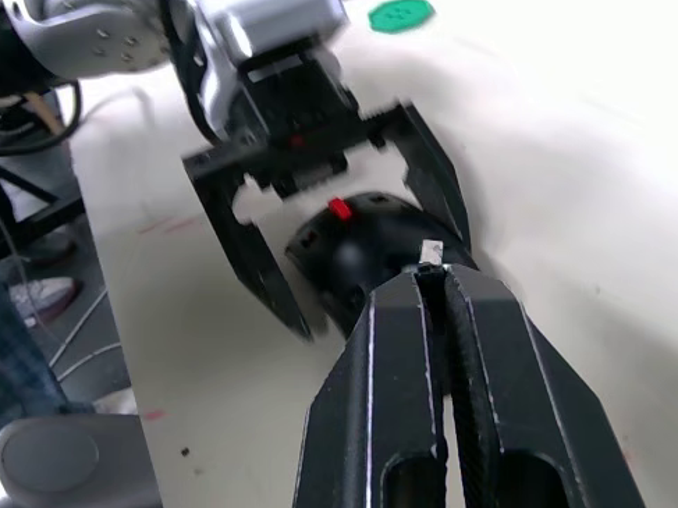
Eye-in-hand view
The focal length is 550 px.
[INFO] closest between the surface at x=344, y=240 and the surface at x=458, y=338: The surface at x=458, y=338
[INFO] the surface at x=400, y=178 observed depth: 27.5 centimetres
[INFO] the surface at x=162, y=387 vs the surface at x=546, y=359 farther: The surface at x=162, y=387
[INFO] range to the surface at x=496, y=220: 24.1 centimetres
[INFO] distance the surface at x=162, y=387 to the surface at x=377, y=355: 18.5 centimetres
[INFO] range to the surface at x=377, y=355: 6.8 centimetres
